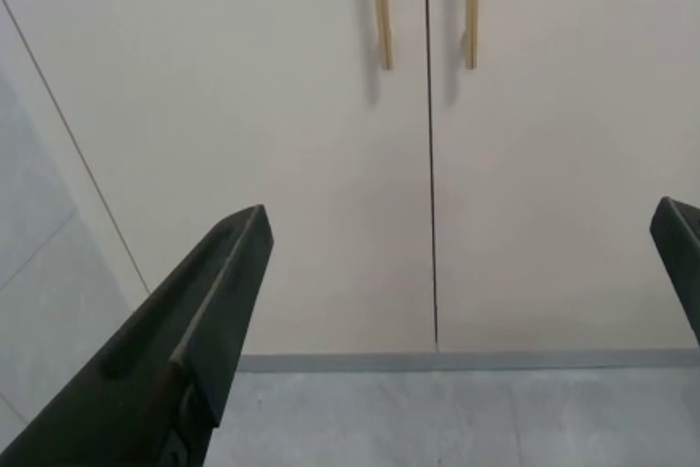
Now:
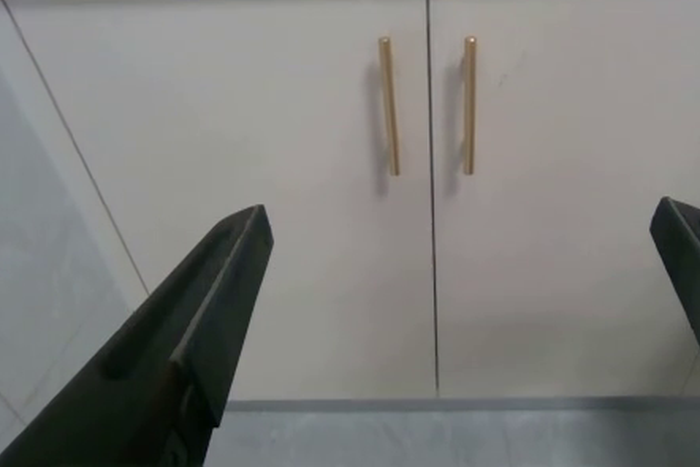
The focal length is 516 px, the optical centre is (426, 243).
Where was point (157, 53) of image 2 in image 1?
out of view
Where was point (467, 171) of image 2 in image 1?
[470, 67]
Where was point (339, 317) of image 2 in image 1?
[328, 255]
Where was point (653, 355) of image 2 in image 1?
[673, 301]
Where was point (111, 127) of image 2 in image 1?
[67, 18]
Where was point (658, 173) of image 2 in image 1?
[683, 75]
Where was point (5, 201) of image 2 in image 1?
out of view
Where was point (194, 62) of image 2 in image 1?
out of view
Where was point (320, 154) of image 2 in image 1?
[303, 51]
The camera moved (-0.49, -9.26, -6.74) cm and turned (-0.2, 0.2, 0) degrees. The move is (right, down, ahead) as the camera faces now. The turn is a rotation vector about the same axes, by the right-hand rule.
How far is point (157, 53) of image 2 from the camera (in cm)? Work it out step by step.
In image 1: out of view, so can't triangulate
Depth: about 50.2 cm
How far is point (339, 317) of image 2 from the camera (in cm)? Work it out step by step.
In image 1: (328, 255)
Lens distortion: small
Corrected for the turn = (328, 255) rotated by (0.2, -0.2, 0) degrees = (326, 253)
Parallax in y = 253 - 317 = -64 px
Pixels from centre = 253 - 243 = 10 px
Depth = (focal length * move down - pixels from centre * move ahead) / parallax = (516 * (-9.26) - 10 * (-6.74)) / (-64) = (-4778.16 - (-67.4)) / (-64) = -4710.76 / (-64) = 73.6 cm
